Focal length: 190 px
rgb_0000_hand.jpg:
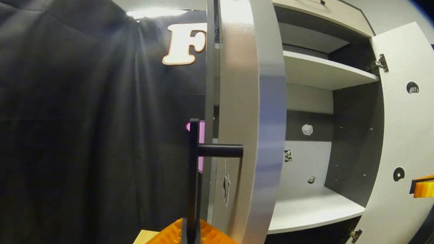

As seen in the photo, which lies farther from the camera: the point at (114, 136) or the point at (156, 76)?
The point at (156, 76)
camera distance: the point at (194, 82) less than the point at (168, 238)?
No
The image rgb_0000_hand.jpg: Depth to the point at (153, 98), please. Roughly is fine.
~34 cm
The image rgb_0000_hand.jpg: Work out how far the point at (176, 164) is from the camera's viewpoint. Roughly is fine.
~35 cm
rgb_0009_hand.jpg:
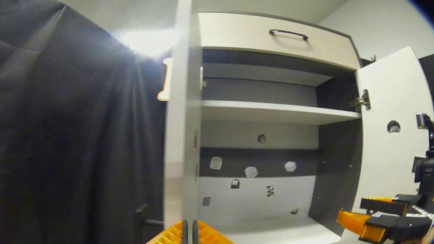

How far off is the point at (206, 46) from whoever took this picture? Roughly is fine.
~15 cm
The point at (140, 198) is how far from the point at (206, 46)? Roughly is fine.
~34 cm
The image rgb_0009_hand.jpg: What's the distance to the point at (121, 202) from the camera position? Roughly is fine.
~30 cm
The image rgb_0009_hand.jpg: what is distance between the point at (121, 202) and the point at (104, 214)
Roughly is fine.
~5 cm
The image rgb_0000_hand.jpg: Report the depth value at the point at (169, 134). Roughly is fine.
~35 cm
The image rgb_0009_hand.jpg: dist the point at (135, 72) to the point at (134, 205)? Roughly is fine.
~33 cm
